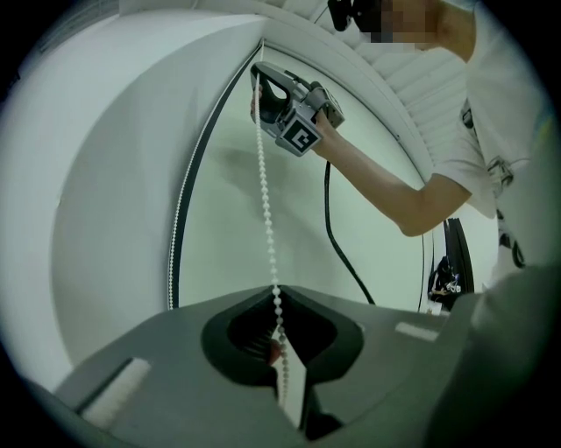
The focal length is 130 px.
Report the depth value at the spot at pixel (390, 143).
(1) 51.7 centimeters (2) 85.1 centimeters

2

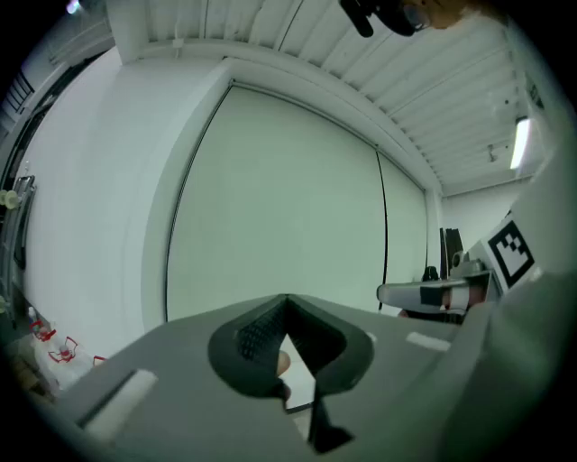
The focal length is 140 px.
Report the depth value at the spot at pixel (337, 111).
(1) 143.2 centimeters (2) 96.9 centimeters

2

